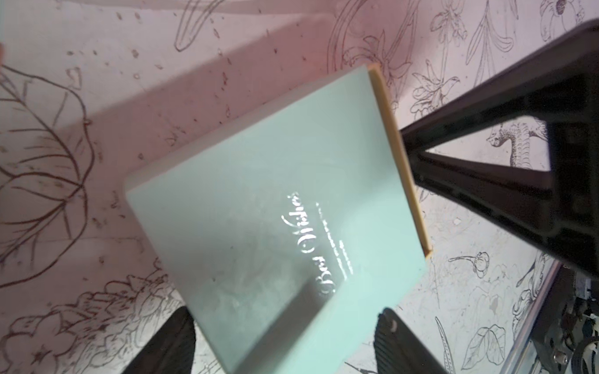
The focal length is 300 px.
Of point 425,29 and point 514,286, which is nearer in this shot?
point 425,29

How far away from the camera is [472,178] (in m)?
0.129

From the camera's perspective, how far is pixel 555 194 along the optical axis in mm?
102

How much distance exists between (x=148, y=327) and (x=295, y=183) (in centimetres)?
7.8

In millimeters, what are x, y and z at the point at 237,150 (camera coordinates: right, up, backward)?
(-19, 11, -89)

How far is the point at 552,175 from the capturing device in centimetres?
10.0

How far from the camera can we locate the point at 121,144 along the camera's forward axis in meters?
0.103

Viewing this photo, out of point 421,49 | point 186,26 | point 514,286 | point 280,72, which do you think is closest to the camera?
point 186,26

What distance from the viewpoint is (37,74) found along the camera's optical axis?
8.8 cm

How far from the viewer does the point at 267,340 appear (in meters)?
0.102

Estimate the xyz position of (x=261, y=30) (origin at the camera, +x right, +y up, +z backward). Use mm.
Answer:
(-17, 65, -125)

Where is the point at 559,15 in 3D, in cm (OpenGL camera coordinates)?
(25.0, 15.5, -28.1)

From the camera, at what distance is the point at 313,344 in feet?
0.371

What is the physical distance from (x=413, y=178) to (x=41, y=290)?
0.485ft

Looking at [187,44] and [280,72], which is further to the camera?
[280,72]

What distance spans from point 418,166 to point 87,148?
0.132 m

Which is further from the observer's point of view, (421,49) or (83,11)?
(421,49)

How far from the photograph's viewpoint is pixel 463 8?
0.657ft

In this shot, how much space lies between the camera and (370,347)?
18.5cm

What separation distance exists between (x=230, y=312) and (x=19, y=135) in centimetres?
8.4

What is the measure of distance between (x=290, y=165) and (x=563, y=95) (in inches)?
3.27

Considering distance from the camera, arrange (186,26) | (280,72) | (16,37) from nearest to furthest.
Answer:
(16,37) → (186,26) → (280,72)

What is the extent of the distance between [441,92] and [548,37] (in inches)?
6.66
